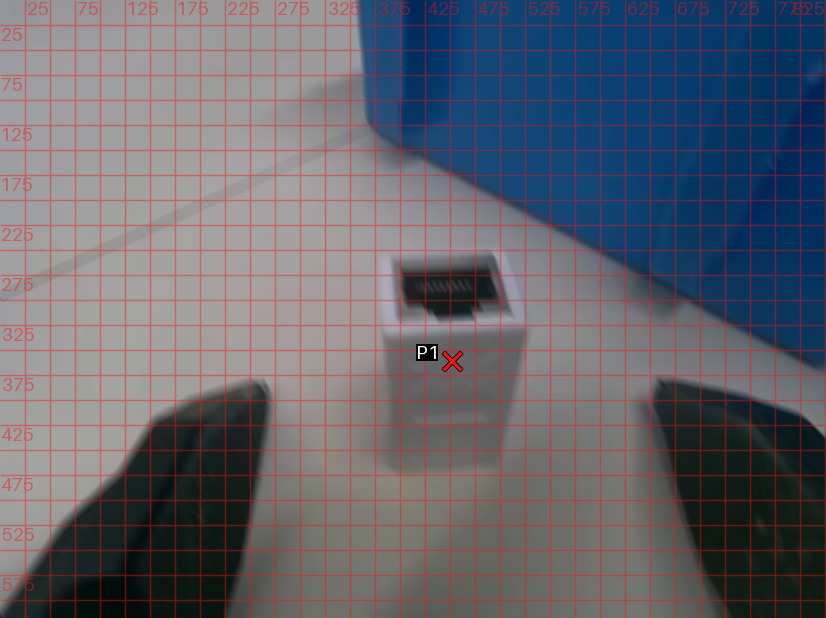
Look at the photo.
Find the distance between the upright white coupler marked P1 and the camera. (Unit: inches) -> 3.2 in
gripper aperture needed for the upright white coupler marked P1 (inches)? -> 0.8 in
